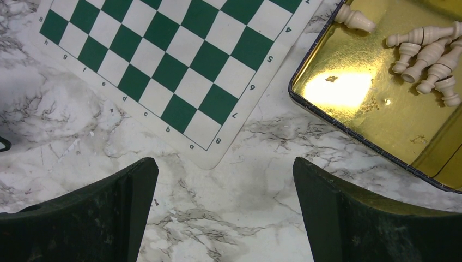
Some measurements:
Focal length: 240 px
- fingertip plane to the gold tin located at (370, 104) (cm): 9.7
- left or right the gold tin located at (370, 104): right
